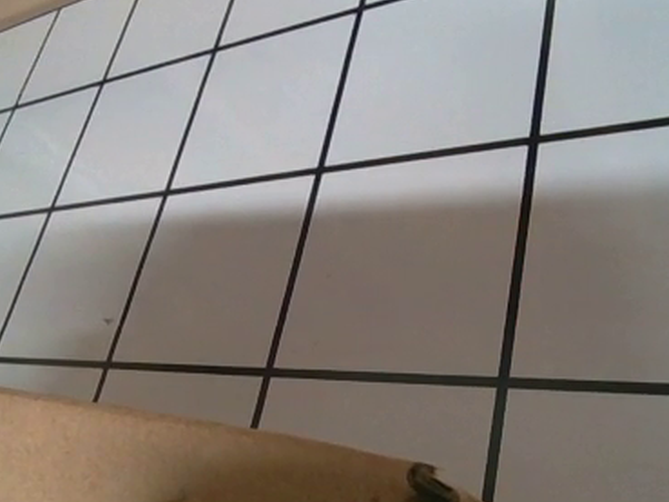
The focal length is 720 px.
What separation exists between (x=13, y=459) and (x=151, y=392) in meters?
0.23

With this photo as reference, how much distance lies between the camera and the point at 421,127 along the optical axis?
0.32 meters

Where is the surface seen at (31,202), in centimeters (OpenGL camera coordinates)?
(-19.7, 3.2, -46.0)

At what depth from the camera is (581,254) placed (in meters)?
0.25

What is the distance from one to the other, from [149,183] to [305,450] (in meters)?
0.34

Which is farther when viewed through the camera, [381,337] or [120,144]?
[120,144]

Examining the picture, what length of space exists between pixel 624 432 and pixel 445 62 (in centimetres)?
18.6

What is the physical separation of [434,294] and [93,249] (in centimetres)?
21.5

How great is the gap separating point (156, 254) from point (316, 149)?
0.327 ft

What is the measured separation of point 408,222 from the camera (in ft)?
0.97

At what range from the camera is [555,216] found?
0.869 ft

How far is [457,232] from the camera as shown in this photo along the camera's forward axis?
283 mm

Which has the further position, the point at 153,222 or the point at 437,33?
the point at 153,222

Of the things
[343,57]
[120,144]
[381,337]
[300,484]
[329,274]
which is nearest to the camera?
[300,484]

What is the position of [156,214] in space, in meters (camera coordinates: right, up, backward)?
(-0.096, 0.019, -0.386)

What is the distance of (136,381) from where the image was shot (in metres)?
0.33

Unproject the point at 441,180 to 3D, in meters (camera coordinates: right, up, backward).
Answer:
(0.044, 0.029, -0.300)

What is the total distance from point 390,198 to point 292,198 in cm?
5.3

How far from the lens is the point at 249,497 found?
0.08 metres

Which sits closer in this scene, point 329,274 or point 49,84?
point 329,274

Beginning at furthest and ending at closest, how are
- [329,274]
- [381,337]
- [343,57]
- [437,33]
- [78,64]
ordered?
[78,64] > [343,57] > [437,33] > [329,274] > [381,337]

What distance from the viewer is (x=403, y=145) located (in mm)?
319

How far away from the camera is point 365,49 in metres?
0.36
